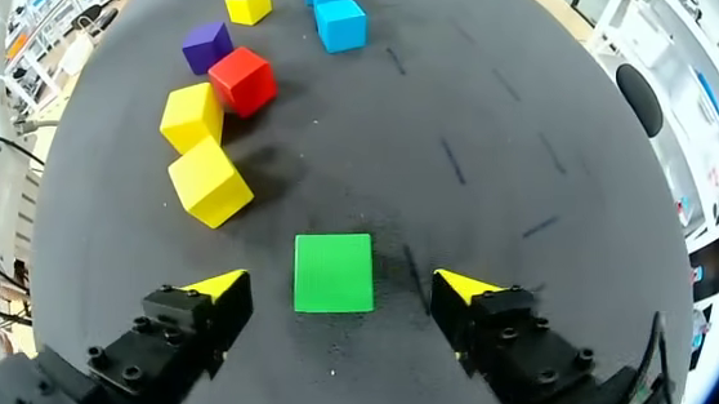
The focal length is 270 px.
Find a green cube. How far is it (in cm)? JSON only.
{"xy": [333, 263], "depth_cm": 9.7}
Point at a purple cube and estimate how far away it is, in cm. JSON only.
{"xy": [206, 44], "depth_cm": 16.2}
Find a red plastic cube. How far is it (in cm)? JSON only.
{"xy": [241, 78], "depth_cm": 14.2}
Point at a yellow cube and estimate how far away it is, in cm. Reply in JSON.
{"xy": [211, 190], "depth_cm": 11.1}
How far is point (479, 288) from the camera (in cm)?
8.3
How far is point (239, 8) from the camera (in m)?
0.200
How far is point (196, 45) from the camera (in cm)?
16.1
